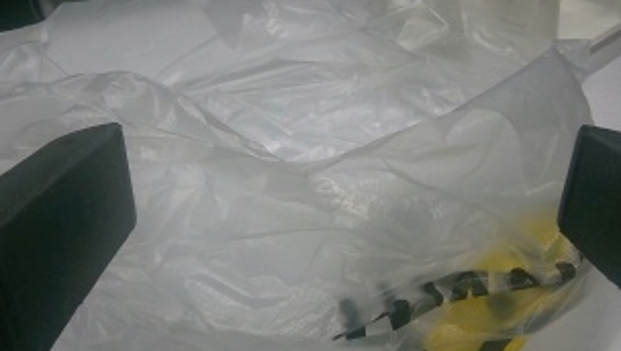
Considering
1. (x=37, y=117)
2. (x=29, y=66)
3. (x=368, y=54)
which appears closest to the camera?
(x=37, y=117)

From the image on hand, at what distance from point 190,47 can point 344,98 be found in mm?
109

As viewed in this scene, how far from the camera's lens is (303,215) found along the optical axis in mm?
126

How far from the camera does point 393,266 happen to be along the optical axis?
13.3 cm

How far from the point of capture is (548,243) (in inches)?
6.34

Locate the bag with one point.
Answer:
[293, 158]

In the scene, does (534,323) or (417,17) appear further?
(417,17)

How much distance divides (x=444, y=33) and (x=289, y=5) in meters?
0.107

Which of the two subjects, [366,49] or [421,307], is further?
[366,49]

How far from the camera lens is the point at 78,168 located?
0.073 metres

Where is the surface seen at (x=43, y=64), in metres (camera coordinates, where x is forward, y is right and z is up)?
(0.173, -0.105, 0.044)

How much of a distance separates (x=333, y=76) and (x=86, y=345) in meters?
0.226

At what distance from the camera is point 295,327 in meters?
0.130

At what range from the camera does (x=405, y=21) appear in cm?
30.5

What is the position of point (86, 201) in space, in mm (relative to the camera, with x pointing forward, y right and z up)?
(76, -38, -4)

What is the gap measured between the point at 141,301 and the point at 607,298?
0.643 feet

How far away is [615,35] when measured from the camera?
0.448 meters

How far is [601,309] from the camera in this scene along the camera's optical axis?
19.6 centimetres
